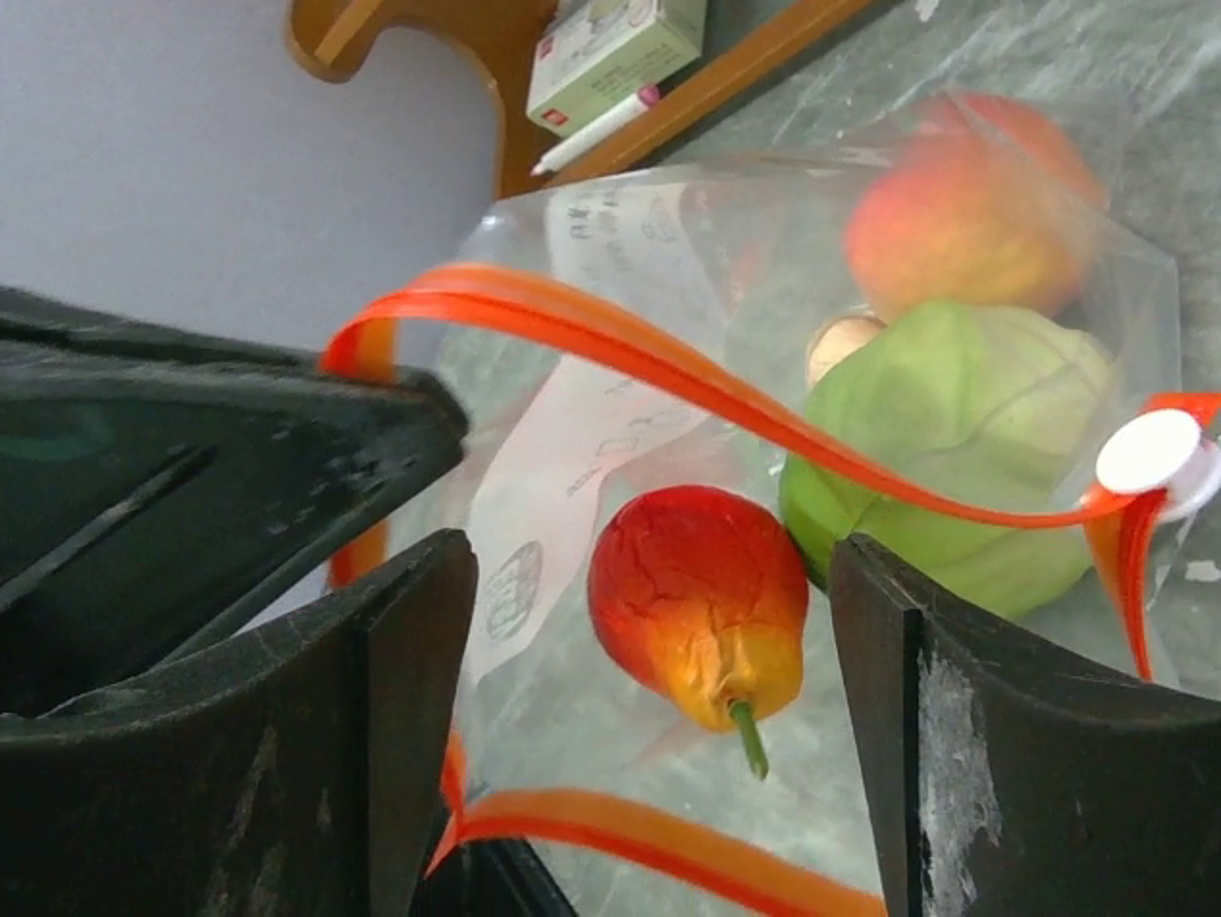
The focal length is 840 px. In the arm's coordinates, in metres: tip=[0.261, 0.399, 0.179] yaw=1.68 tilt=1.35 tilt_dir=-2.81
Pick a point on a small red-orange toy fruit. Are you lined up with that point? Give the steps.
Small red-orange toy fruit: pixel (698, 600)
Where the gripper would land if it went straight down: (761, 583)
Gap right in the image ≈ -0.009 m
Gap up in the image ≈ -0.003 m
Image right, in the arm's axes = (cos(yaw), sin(yaw)) = (cos(1.68), sin(1.68)) = (-0.109, 0.994)
Image up, in the arm's axes = (-sin(yaw), cos(yaw)) = (-0.994, -0.109)
Move = gap right × image right + gap up × image up = -0.009 × (-0.109, 0.994) + (-0.003) × (-0.994, -0.109) = (0.004, -0.009) m
Goal = tip + move = (0.261, 0.399) + (0.004, -0.009) = (0.265, 0.390) m
Distance to move = √(0.004² + (-0.009)²) = 0.010 m
Lined up (within 0.02 m)? 0.010 < 0.02, so yes
